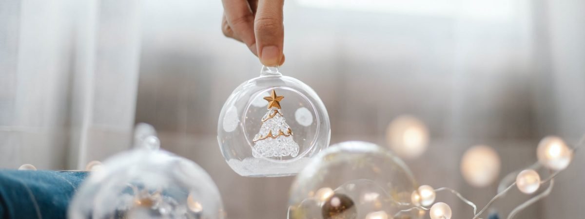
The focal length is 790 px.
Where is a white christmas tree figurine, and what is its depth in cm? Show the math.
Location: (274, 133)
Edge pixels: (272, 90), (275, 155)
Span in the image = sqrt((275 - 272)^2 + (155 - 90)^2) = 65 px
Actual span: about 4.1 cm
Depth = focal length * actual span / span in the image = 790 * 4.1 / 65 = 49.8 cm
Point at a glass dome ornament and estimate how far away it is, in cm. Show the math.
Location: (272, 126)
Edge pixels: (221, 149), (321, 102)
Span in the image = sqrt((321 - 221)^2 + (149 - 102)^2) = 110 px
Actual span: about 7.0 cm
Depth = focal length * actual span / span in the image = 790 * 7.0 / 110 = 50.3 cm
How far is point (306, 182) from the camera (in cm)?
41.7
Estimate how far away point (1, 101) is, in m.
0.701
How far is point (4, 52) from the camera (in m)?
0.705
